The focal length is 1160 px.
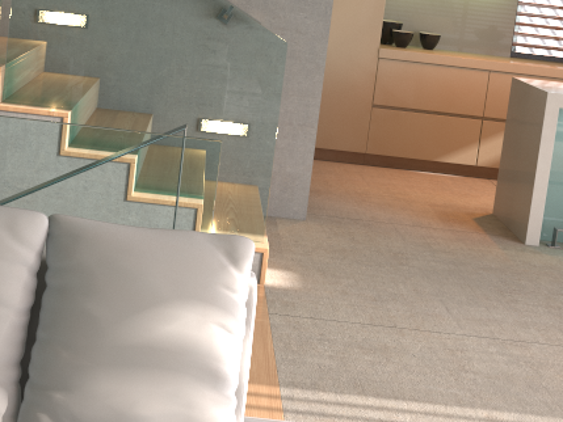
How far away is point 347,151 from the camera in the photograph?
8.85 metres

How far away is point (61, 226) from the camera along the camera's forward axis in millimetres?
2590

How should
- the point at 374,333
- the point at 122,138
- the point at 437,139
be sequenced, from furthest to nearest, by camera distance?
the point at 437,139 > the point at 374,333 > the point at 122,138

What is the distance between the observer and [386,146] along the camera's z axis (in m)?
8.79

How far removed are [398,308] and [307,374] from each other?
3.48ft

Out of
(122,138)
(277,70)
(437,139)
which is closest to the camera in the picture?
(122,138)

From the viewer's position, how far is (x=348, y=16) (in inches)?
337

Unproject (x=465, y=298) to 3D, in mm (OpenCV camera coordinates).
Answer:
(862, 403, 5611)

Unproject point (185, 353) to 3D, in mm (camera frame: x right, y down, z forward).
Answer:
(-206, 302, 2523)

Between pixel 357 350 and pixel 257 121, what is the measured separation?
121 cm

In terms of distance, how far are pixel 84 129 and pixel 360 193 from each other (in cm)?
475

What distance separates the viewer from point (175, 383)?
2513 millimetres

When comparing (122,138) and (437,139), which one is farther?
(437,139)

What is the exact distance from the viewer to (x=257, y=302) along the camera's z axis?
201 inches

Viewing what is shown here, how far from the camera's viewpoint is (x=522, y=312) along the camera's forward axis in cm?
550

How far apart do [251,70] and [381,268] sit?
1322 millimetres

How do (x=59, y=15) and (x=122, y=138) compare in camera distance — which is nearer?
(x=122, y=138)

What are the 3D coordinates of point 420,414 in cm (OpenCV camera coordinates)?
(47, 69, 410)

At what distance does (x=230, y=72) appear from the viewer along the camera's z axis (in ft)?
17.2

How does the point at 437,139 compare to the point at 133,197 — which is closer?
the point at 133,197

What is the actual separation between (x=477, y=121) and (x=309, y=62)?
257cm

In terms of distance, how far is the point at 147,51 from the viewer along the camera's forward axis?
5200mm

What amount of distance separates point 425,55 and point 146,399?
6485 millimetres
